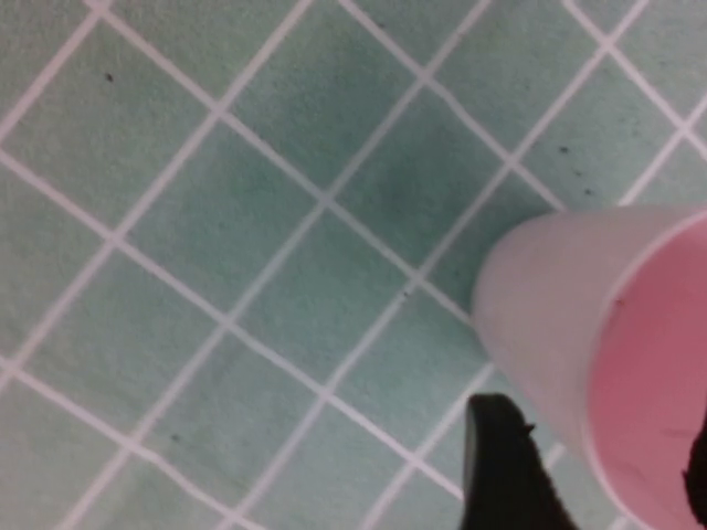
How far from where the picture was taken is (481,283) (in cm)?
20.8

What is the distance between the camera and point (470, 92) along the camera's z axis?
0.204 m

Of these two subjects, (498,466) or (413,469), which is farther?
(413,469)

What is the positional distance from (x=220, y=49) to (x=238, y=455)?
120 millimetres

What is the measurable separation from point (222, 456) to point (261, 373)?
2.8cm

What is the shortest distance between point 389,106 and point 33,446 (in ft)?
0.468

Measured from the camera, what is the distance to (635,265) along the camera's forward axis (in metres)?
0.134

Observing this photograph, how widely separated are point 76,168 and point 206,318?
5.5 centimetres

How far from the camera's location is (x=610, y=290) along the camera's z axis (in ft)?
0.445

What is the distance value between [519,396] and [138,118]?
14.7 cm

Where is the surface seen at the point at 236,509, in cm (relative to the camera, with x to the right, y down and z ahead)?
(-3.7, 7.4, 21.0)

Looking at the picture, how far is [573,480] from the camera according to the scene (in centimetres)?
23.6

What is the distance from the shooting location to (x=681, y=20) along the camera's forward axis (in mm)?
215

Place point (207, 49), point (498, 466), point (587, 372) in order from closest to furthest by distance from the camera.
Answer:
point (498, 466) < point (587, 372) < point (207, 49)

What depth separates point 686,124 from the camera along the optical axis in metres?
0.221

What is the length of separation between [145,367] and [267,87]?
8.8 cm

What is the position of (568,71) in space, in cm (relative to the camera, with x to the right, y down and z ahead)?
(6.6, -6.2, 21.0)

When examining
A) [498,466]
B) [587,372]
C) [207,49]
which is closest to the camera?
[498,466]

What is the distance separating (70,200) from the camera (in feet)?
0.609

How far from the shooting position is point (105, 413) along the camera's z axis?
19.7 cm

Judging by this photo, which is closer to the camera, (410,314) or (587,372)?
(587,372)

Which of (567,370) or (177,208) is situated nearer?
(567,370)

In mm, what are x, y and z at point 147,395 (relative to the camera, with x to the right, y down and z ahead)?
(-61, 37, 199)
